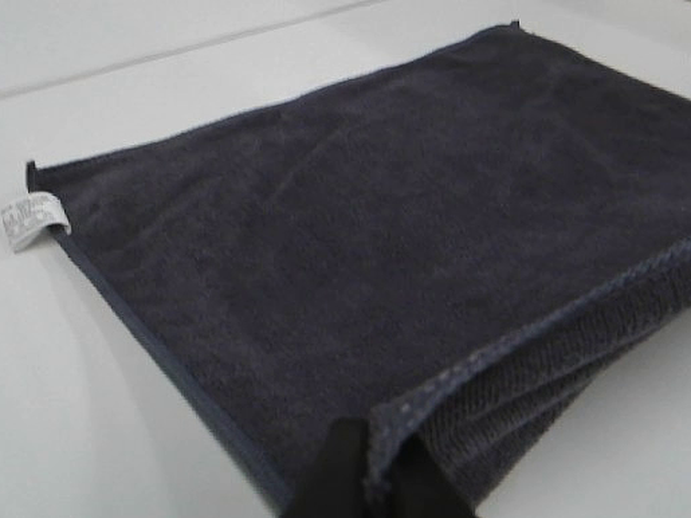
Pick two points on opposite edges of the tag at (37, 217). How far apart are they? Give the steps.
Physical span ≈ 2.6 cm
Opposite edges: (5, 229), (63, 208)
Span in pixels = √((63 - 5)² + (229 - 208)²) = 62 px
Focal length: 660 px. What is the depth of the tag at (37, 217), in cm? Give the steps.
Distance = focal length · physical span / span in pixels = 660 · 2.6 / 62 = 27.7 cm
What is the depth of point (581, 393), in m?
0.23
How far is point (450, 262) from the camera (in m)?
0.28
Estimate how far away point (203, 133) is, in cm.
36.4
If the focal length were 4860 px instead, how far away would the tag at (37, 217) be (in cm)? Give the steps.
Distance = focal length · physical span / span in pixels = 4860 · 2.6 / 62 = 203.8 cm
